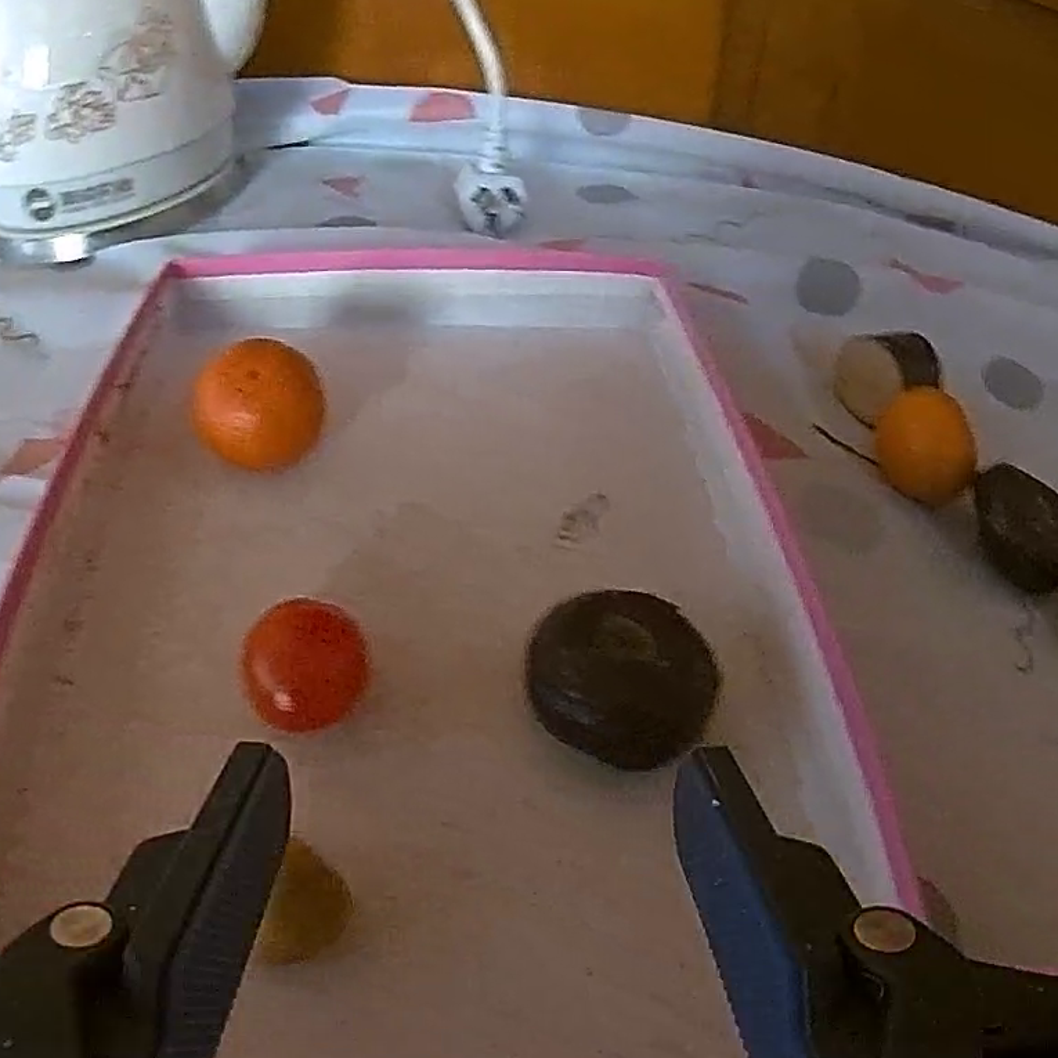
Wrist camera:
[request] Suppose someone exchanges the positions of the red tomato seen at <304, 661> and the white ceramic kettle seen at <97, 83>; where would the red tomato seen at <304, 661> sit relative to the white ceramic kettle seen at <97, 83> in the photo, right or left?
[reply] left
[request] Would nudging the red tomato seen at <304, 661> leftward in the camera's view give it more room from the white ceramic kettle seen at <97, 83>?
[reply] no
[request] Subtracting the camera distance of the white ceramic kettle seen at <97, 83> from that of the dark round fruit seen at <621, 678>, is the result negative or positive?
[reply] negative
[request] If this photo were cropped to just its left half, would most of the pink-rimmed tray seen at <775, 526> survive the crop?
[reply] no
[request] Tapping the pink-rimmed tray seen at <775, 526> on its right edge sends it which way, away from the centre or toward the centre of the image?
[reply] toward the centre
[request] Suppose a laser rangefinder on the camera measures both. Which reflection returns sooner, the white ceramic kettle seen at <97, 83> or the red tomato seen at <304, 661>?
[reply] the red tomato
